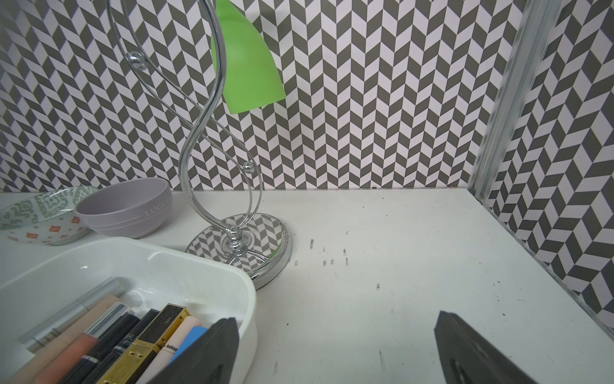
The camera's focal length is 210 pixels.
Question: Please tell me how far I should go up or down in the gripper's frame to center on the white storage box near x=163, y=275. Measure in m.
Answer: Down: 0.102 meters.

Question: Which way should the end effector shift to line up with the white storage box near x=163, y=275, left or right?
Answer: Left.

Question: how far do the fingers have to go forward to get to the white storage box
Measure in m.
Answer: 0.128 meters.

